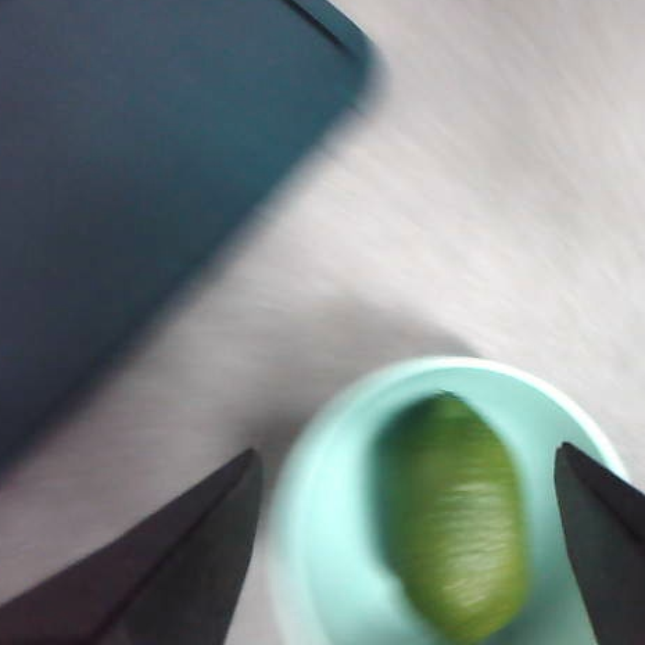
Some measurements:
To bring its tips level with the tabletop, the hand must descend 0.15 metres.
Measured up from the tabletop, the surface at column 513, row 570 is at 0.05 metres.
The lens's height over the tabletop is 0.27 metres.
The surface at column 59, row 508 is 0.00 metres above the tabletop.
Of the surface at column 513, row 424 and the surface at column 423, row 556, the surface at column 513, row 424 is lower.
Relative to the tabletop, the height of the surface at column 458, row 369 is 0.05 metres.
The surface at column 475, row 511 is 0.06 metres above the tabletop.
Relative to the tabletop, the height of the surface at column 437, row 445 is 0.05 metres.
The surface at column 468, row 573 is 0.05 metres above the tabletop.
